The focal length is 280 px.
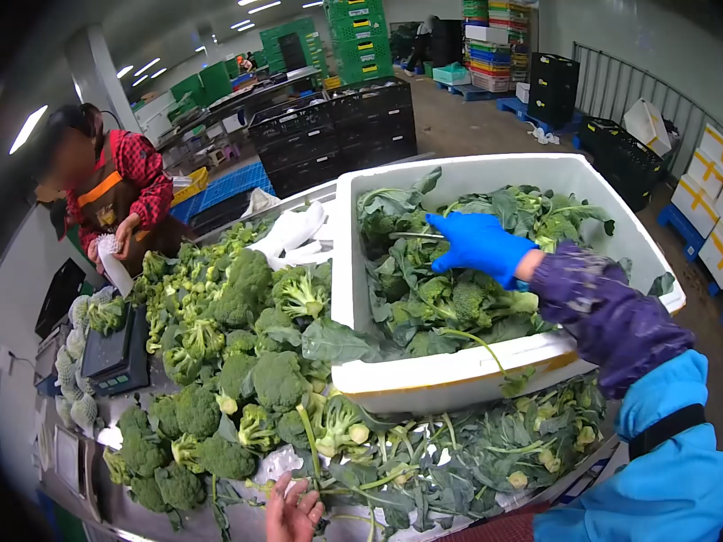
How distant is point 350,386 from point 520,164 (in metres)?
0.564

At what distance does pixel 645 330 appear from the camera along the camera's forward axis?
14.1 centimetres

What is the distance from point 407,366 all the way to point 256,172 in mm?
2691

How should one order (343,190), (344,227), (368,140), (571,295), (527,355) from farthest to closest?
(368,140) → (343,190) → (344,227) → (527,355) → (571,295)

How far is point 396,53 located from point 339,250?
19.543 feet

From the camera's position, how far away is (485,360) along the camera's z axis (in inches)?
10.89

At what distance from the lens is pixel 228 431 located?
44.6 centimetres

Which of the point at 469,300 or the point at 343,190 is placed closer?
the point at 469,300

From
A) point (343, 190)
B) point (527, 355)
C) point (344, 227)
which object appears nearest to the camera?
point (527, 355)

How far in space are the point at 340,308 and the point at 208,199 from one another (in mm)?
2555

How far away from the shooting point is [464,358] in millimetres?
282

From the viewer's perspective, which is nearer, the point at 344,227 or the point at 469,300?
the point at 469,300

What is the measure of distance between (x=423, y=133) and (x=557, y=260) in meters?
2.903

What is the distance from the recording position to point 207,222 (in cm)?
172.9

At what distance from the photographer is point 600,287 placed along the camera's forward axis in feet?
0.631

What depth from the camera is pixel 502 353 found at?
0.272m

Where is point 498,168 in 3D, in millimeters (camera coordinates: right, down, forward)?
(294, -227, 526)

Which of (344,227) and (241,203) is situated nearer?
(344,227)

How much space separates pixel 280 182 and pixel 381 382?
6.559ft

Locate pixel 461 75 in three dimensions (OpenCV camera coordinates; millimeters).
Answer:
(1279, -2638, 2885)

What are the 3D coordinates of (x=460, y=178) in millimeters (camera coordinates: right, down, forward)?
(209, -200, 547)

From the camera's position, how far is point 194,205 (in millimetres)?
2404

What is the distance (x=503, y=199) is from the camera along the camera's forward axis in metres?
0.386
